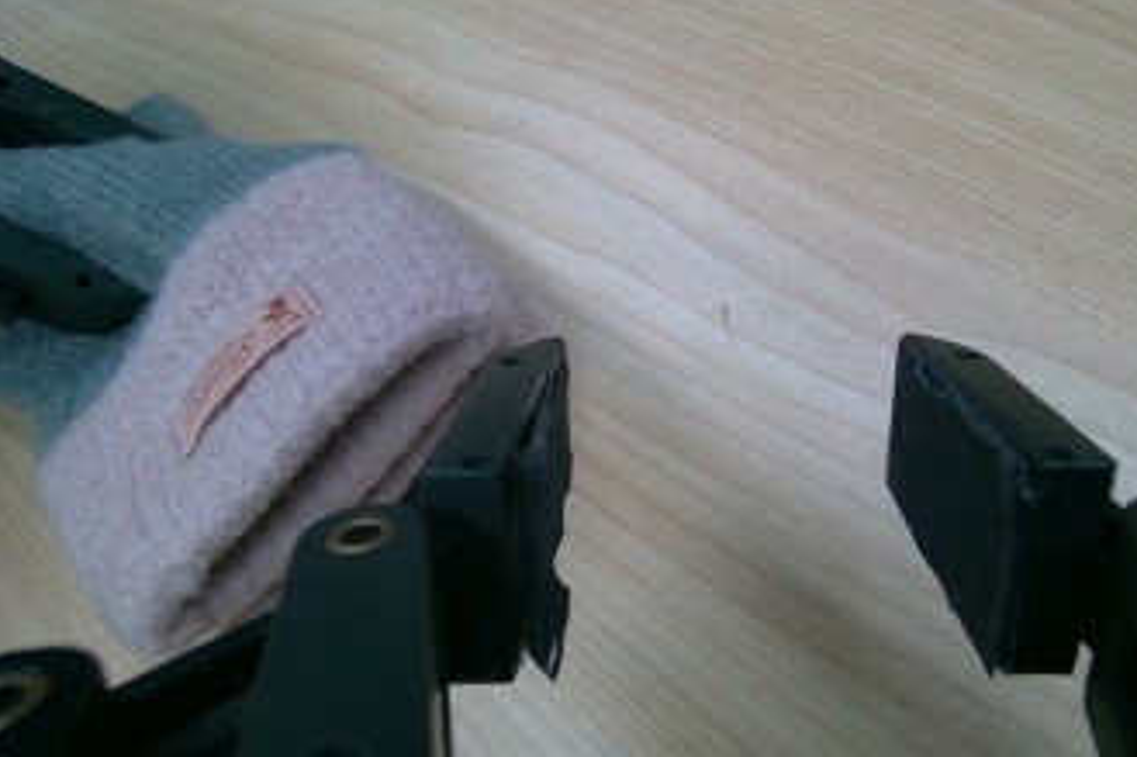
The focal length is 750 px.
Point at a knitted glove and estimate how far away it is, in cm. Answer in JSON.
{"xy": [247, 416], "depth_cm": 12.6}
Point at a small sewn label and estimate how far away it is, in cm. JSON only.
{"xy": [292, 309], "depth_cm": 13.2}
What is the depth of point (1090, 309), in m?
0.151
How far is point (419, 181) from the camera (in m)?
0.185
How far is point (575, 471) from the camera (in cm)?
14.8
